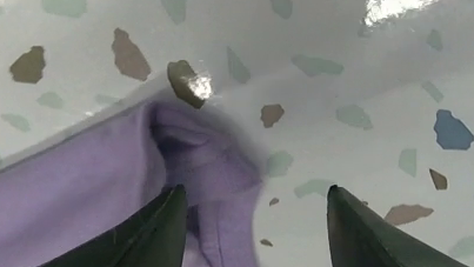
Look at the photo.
Looking at the image, how far left or right of the fingertips is the lavender cloth near (6,224)? Answer in a sentence.
=> In the left-right direction, the lavender cloth near (6,224) is displaced from the claw by 11.4 centimeters to the left.
What's the along-axis gap between the gripper tips and the lavender cloth near (6,224)? Answer in a sentence.
=> Counting only the direction the gripper points, the lavender cloth near (6,224) is ahead of the jaw tips by 2.4 centimeters.
